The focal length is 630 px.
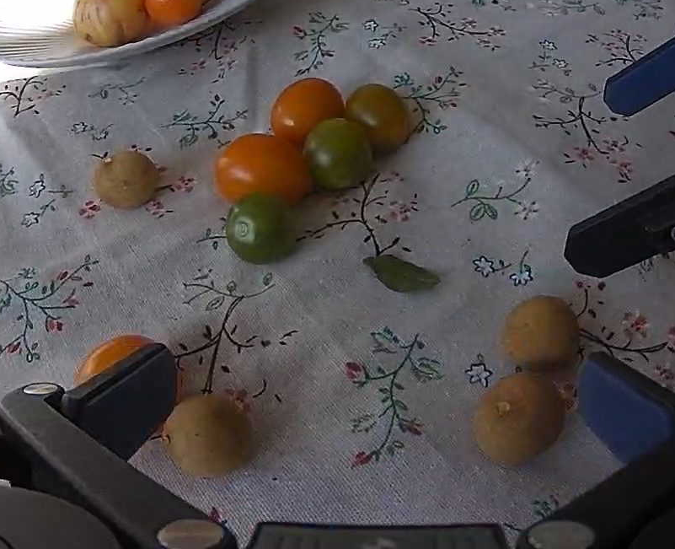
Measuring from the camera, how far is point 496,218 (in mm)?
243

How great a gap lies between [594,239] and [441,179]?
4.07 inches

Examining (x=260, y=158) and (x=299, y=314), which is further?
(x=260, y=158)

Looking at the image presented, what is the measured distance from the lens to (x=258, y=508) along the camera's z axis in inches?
6.87

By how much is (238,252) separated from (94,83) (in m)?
0.165

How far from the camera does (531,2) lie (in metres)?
0.357

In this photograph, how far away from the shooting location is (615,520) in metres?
0.063

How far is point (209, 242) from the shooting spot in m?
0.244

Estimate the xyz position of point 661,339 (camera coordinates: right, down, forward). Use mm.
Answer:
(112, 25, 197)

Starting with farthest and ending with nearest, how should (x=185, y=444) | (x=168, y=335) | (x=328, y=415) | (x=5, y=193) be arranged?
(x=5, y=193), (x=168, y=335), (x=328, y=415), (x=185, y=444)

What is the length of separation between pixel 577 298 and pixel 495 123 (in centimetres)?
9.6

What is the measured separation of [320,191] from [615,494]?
20.7 centimetres

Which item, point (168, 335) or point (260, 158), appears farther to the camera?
point (260, 158)

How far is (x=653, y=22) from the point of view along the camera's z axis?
1.109 feet

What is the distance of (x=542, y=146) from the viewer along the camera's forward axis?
25.9 centimetres

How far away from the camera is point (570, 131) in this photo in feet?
0.883

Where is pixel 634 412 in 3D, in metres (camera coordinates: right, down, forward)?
(0.053, 0.026, 0.102)

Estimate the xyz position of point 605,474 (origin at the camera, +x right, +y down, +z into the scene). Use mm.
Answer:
(79, 62, 171)

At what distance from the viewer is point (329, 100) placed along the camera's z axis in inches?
10.54

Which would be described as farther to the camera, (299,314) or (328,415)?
(299,314)

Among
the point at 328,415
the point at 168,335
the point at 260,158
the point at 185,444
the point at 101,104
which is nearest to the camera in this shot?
the point at 185,444

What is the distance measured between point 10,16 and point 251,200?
0.800ft

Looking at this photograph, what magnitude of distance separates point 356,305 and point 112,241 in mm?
105
